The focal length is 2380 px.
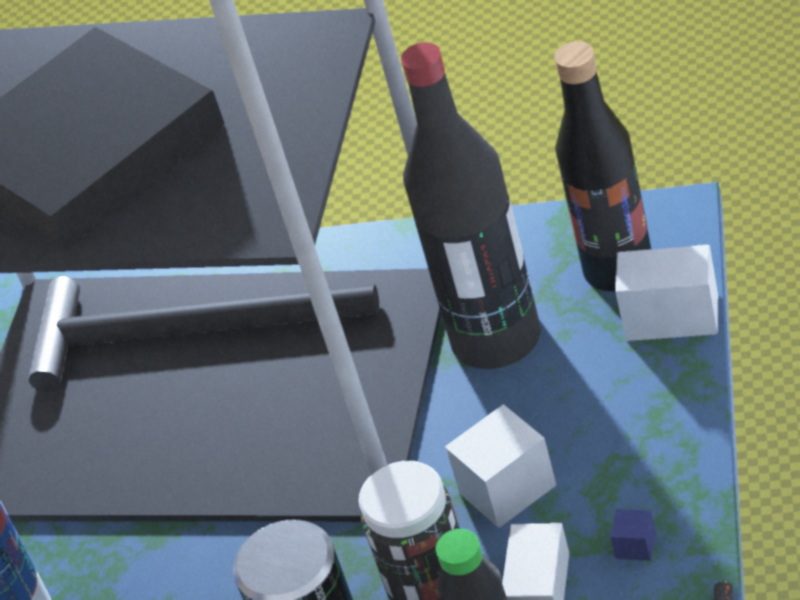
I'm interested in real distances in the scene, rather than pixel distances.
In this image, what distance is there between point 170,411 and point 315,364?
12.5 centimetres

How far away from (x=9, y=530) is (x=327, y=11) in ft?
1.508

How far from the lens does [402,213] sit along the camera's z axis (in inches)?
118.17

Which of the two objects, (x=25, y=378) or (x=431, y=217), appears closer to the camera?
(x=431, y=217)

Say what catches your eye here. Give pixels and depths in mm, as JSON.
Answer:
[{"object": "bottle", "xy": [597, 171], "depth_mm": 1866}]

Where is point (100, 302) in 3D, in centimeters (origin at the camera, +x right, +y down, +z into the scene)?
(-26.0, 0.2, 207.2)

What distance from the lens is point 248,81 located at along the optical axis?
1516mm

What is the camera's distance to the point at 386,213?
9.868 ft

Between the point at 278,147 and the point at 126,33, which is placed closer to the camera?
the point at 278,147

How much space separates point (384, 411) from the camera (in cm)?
191.0

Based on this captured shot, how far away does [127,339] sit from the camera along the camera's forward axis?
201.9 centimetres

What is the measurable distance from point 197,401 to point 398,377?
169 millimetres

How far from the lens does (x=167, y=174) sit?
1728mm

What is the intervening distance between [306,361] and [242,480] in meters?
0.130

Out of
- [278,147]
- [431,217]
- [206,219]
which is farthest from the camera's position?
[431,217]

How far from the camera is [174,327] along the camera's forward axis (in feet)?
6.577

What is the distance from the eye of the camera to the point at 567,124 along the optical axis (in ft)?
6.093

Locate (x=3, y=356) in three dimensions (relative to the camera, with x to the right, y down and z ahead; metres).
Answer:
(-0.341, 0.049, 2.050)
